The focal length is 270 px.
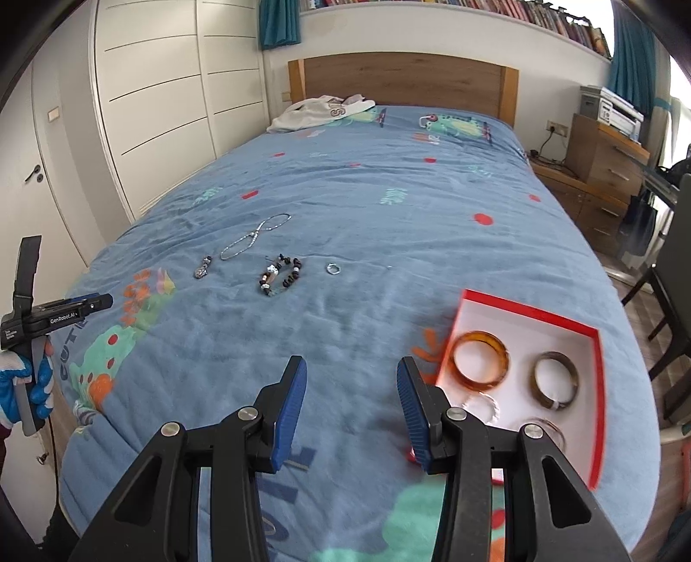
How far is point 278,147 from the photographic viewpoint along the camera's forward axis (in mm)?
963

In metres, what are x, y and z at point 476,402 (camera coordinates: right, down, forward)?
(0.129, 0.111, 0.238)

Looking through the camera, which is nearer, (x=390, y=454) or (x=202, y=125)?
(x=390, y=454)

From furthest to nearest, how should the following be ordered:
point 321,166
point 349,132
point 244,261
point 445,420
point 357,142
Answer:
point 349,132 → point 357,142 → point 321,166 → point 244,261 → point 445,420

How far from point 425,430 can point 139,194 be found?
1.456 metres

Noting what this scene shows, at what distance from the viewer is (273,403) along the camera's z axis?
78 mm

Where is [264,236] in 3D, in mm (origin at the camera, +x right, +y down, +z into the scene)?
(-157, -106, 459)

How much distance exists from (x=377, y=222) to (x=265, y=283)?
229mm

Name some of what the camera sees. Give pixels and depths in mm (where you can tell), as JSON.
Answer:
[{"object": "headboard", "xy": [404, 80], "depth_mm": 1264}, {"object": "ring", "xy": [331, 268]}, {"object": "chain", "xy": [253, 238]}, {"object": "small charm", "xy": [202, 268], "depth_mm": 411}, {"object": "bed", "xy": [388, 194], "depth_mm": 558}, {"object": "bead bracelet", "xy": [280, 276]}]

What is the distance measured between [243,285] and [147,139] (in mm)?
1216

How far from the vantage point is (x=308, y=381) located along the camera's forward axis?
26.7cm

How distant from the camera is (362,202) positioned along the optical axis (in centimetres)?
53.0

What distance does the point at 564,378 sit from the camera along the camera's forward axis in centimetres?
23.1

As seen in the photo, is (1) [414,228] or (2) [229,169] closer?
(1) [414,228]

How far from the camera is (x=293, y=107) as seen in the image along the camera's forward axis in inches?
52.45

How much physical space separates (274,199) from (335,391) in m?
0.459

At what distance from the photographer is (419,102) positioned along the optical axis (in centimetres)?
133.4

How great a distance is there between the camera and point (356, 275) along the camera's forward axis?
371 mm
